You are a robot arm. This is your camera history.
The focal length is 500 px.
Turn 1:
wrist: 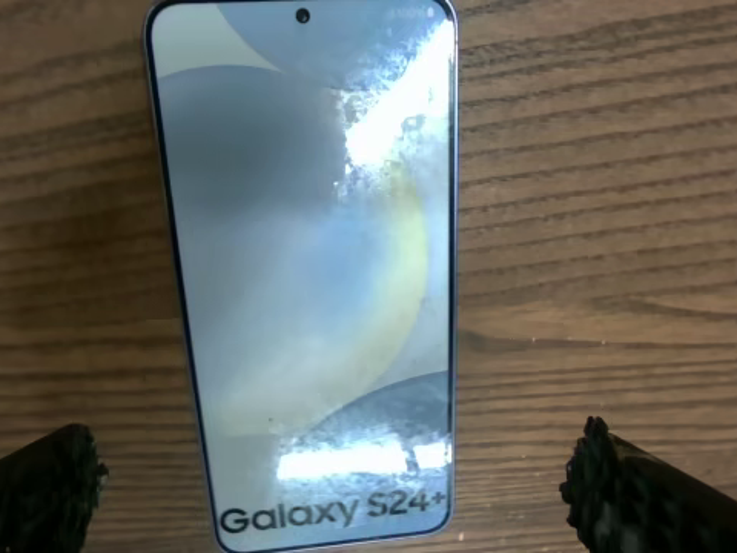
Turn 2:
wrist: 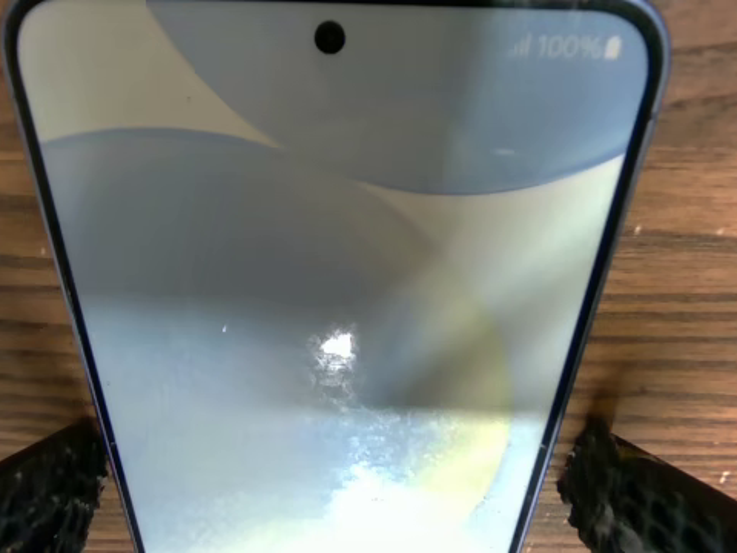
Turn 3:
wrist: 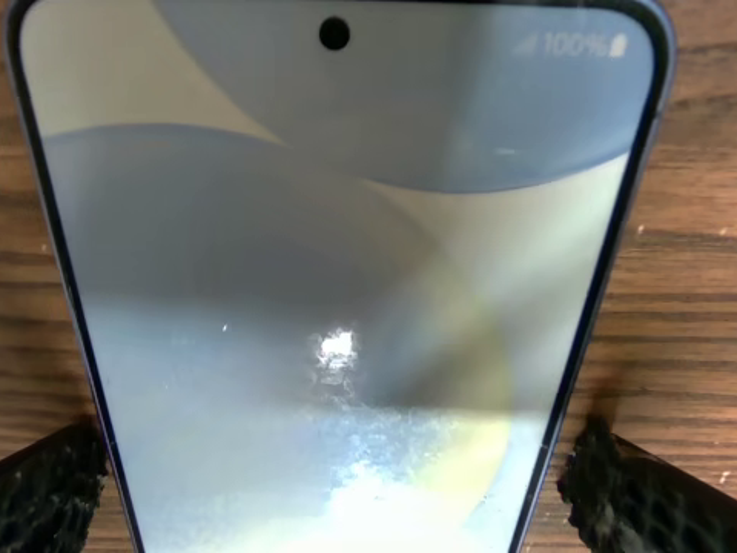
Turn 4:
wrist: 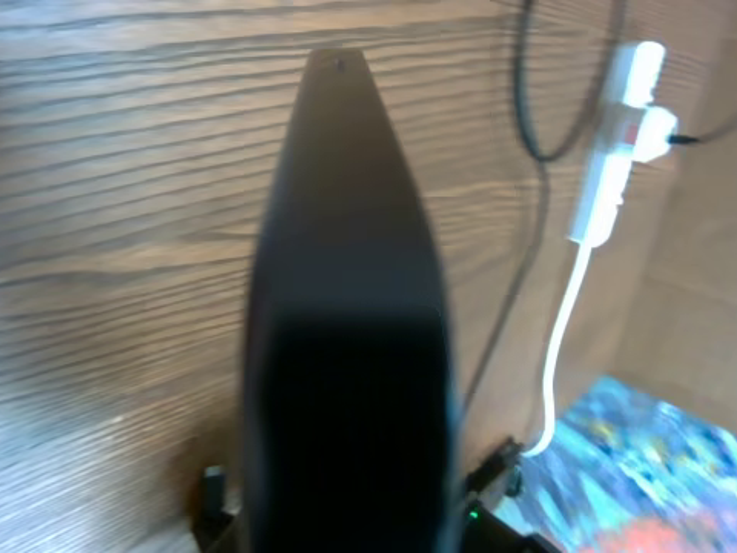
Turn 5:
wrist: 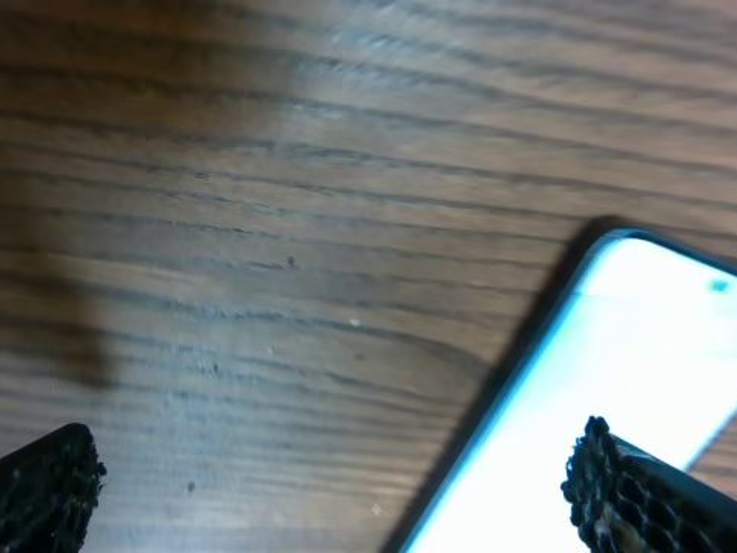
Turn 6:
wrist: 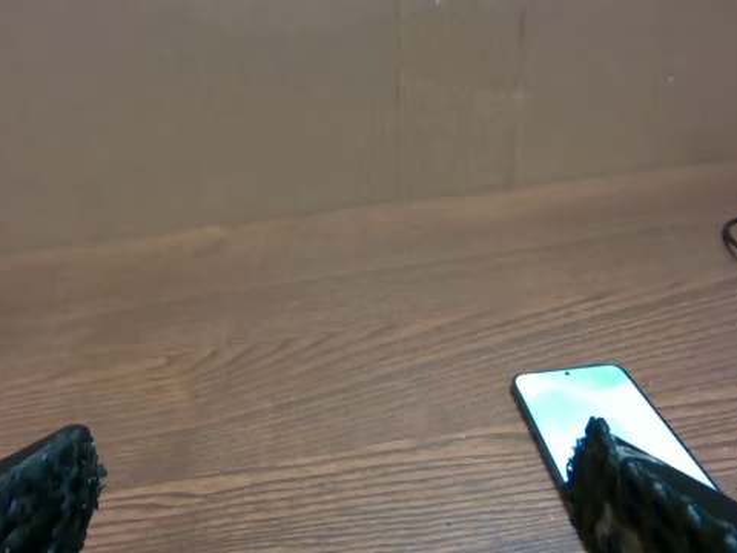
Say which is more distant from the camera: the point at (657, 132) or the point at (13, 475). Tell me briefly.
The point at (657, 132) is deeper.
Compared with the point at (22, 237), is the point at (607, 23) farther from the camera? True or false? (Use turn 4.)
true
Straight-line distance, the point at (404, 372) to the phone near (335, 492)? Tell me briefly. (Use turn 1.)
Around 0.044 m, point to point.
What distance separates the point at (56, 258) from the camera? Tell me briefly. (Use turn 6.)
Roughly 0.554 m.
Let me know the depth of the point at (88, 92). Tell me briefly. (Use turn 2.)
0.061 m from the camera.
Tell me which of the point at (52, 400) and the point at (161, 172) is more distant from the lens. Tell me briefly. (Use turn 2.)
The point at (52, 400) is further away.
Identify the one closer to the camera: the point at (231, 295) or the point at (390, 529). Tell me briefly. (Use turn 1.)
It looks like the point at (231, 295) is nearer.
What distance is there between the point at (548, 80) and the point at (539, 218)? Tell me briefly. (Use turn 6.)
approx 0.173 m
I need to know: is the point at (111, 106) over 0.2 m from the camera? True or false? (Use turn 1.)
false
